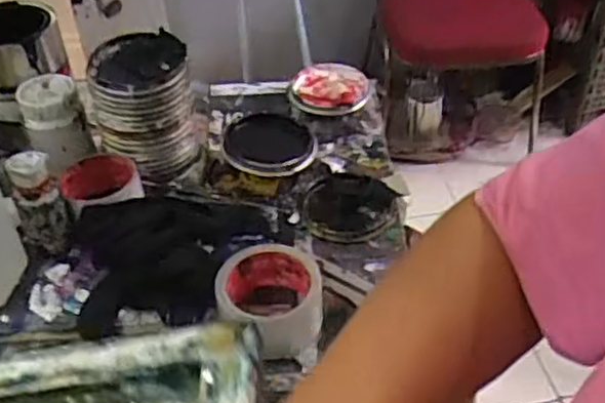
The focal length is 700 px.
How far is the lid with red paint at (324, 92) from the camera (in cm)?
90.5
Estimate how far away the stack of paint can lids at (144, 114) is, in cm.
75.6
